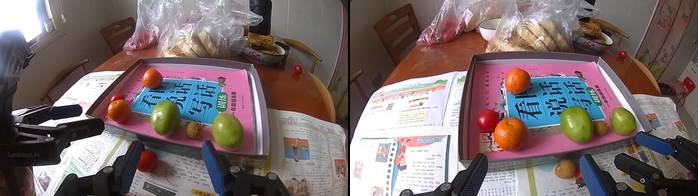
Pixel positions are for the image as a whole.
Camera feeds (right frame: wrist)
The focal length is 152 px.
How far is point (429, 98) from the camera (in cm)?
23.9
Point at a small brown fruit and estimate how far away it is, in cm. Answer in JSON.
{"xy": [600, 127], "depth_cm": 21.3}
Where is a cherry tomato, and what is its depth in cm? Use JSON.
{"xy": [487, 119], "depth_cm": 19.0}
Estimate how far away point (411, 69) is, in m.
0.291
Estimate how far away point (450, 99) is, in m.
0.245
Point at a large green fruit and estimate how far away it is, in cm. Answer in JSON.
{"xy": [576, 124], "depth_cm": 19.1}
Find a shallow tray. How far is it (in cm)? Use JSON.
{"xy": [464, 104], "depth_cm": 20.1}
